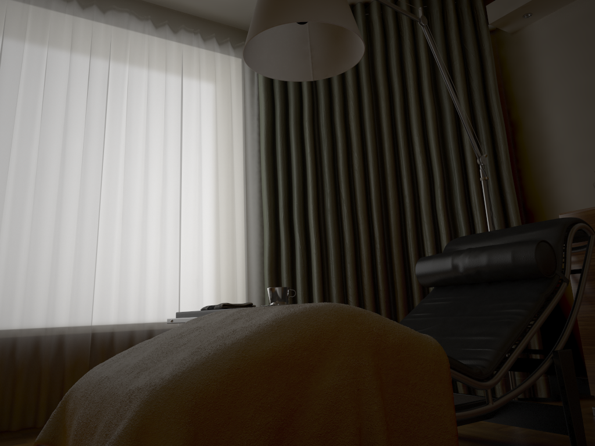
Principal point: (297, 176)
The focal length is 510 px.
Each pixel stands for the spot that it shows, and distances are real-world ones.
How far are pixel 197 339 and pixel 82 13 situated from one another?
2.45m

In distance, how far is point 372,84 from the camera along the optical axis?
11.0ft

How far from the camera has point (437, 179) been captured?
305cm

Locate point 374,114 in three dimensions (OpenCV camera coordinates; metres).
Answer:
(0.50, -0.40, 3.31)

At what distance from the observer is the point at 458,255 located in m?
2.00

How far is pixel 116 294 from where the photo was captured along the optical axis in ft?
8.89

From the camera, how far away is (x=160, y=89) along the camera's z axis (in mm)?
3131

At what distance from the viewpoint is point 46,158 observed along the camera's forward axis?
2.66 meters

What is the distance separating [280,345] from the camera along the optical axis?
42.7 inches

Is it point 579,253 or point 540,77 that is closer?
point 579,253

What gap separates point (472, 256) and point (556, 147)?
1.41 meters

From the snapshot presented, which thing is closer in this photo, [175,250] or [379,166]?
[175,250]

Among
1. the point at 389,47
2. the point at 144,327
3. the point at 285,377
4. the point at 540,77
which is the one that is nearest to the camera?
the point at 285,377

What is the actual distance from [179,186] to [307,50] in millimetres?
1297

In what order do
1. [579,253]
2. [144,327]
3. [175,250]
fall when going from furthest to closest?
[175,250] → [144,327] → [579,253]

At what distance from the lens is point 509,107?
3.26m

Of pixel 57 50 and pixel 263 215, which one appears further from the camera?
pixel 263 215

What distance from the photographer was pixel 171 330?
1483 mm

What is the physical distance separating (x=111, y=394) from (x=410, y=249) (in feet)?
7.25

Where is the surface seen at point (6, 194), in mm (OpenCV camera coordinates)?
(-1444, 87, 2548)

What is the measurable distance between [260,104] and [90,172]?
118cm

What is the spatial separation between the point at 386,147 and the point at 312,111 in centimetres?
53

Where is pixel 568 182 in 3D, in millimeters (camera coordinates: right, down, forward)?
(1525, 29, 2888)
